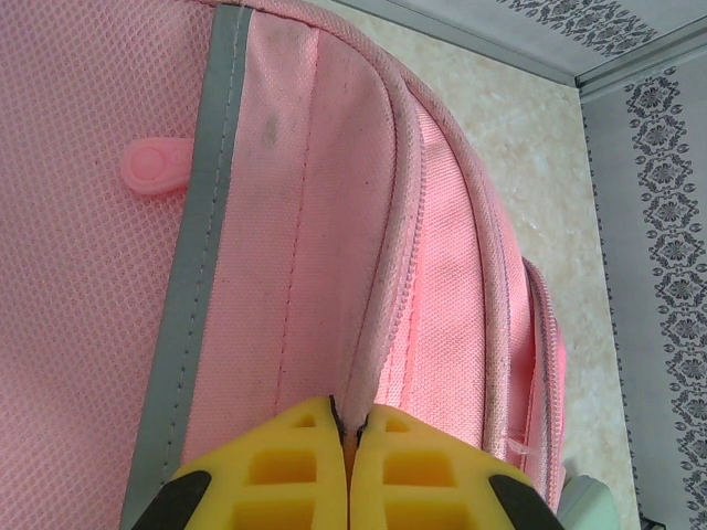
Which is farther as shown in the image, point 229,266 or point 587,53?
point 587,53

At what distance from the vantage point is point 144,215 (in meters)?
0.112

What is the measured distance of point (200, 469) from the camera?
65 millimetres

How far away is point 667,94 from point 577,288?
0.336 meters

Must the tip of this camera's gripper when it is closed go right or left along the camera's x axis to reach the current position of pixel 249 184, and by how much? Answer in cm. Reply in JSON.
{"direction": "left", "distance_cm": 2.5}

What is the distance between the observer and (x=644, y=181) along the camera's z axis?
2.231 feet

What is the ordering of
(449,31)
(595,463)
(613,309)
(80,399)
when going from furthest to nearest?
(613,309) > (595,463) > (449,31) > (80,399)

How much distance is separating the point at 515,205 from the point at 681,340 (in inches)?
14.38

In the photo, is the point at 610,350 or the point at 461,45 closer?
the point at 461,45

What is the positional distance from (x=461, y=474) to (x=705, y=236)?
755mm

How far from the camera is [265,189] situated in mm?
110

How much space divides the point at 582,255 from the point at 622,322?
6.94 inches

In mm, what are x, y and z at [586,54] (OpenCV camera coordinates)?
(364, -325, 652)

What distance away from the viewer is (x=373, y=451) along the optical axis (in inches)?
2.77

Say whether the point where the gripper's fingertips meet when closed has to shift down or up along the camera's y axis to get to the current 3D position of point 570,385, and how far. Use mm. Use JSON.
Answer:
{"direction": "down", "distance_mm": 123}

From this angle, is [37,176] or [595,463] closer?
[37,176]

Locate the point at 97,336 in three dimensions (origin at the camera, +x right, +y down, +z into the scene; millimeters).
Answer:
(-62, 17, 107)

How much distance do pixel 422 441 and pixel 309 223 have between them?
0.056m

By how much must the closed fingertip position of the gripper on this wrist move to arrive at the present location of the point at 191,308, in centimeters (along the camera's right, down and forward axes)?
(-3.8, -2.5, 1.0)

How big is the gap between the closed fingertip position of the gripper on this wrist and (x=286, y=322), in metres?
0.028

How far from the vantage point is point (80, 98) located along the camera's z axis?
0.374ft

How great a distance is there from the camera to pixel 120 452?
4.00 inches

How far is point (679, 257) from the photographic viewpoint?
64.8 cm

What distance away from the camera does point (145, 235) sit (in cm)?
11.1

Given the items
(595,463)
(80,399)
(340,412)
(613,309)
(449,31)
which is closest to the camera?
(340,412)

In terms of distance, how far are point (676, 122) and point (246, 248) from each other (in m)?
0.777

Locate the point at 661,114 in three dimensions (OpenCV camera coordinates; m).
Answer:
(0.483, -0.237, 0.659)
